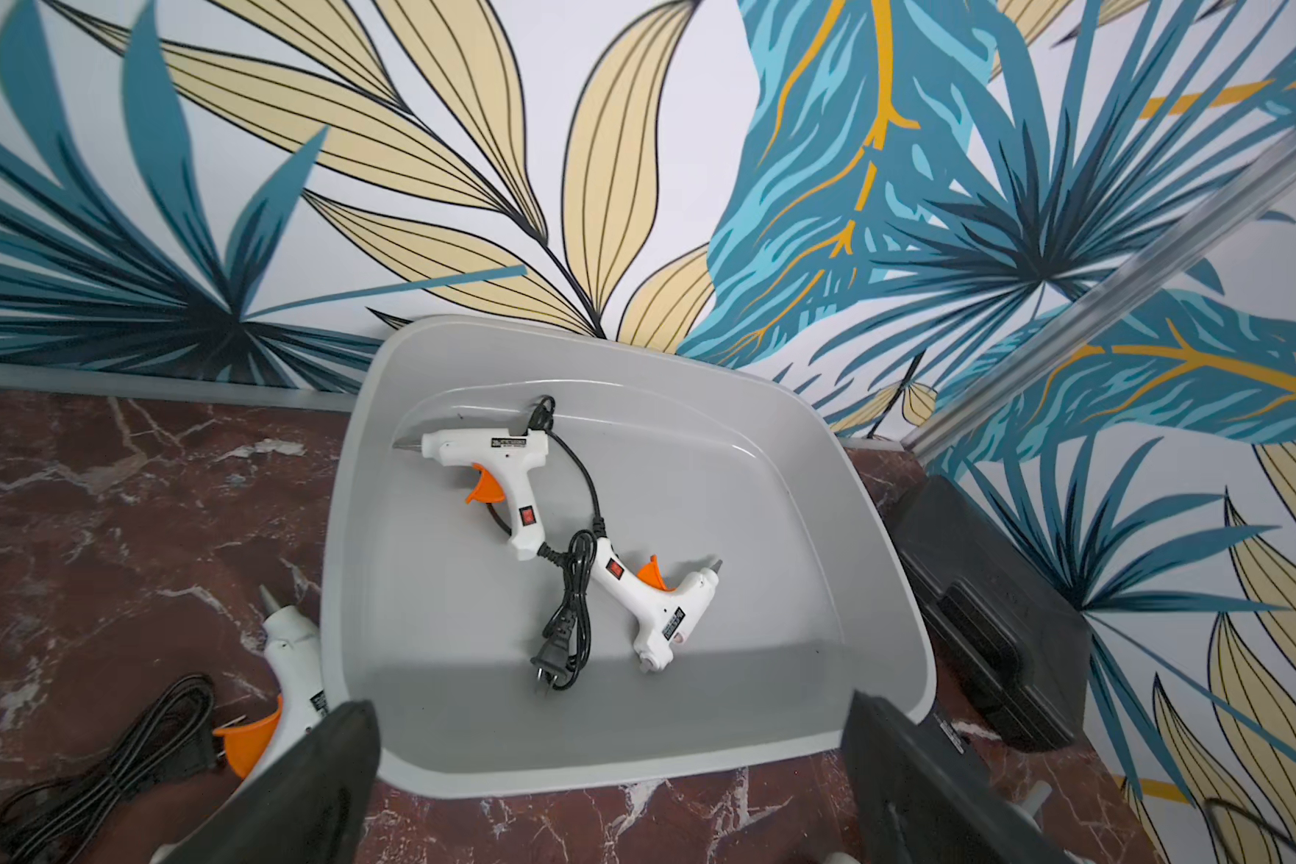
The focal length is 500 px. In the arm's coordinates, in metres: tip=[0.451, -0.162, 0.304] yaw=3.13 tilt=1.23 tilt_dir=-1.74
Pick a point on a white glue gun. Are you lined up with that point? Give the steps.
White glue gun: pixel (501, 451)
Spot straight below the gripper: (412, 842)
Gap right in the picture: about 0.004 m
Gap up in the picture: about 0.240 m
Picture right, in the arm's axes = (cos(yaw), sin(yaw)) = (cos(3.13), sin(3.13)) = (-1.000, 0.012)
Picture up, in the arm's axes = (-sin(yaw), cos(yaw)) = (-0.012, -1.000)
Move = gap right * picture right + gap up * picture up = 0.004 * (-1.000, 0.012) + 0.240 * (-0.012, -1.000) = (-0.007, -0.240) m
New position = tip + move = (0.451, -0.162) + (-0.007, -0.240) = (0.444, -0.402) m
Length of the move = sqrt((-0.007)^2 + (-0.240)^2) = 0.240 m
Lined up (within 0.02 m)? 0.240 >= 0.02, so no
